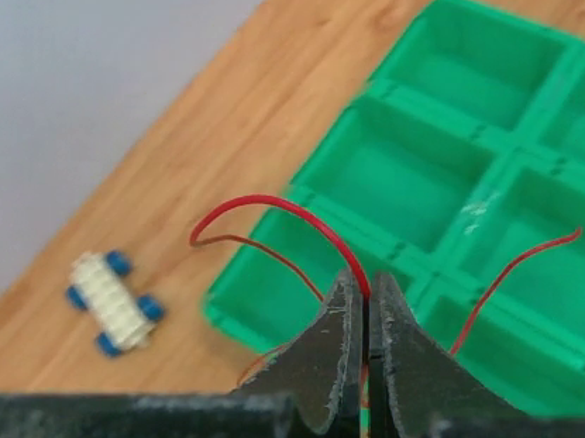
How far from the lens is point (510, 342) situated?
16.97 inches

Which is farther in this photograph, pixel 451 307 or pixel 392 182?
pixel 392 182

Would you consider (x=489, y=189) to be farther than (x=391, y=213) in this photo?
No

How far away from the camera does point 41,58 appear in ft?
1.882

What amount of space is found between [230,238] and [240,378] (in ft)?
0.436

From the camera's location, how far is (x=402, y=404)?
7.2cm

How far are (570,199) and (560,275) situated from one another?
0.072 metres

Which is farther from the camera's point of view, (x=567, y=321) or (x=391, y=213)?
(x=391, y=213)

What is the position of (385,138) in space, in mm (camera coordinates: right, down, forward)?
(92, -78, 586)

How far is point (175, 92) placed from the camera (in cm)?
70.3

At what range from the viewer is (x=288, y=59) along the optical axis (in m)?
0.680

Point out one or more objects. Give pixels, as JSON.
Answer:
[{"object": "thin red cable", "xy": [288, 207]}]

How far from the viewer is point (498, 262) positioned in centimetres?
50.8

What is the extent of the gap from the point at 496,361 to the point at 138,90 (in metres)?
0.453

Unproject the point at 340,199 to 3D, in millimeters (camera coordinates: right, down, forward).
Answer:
(47, -19, 581)

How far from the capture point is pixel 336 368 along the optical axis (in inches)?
3.45

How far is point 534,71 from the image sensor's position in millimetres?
540

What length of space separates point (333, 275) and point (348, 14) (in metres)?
0.310
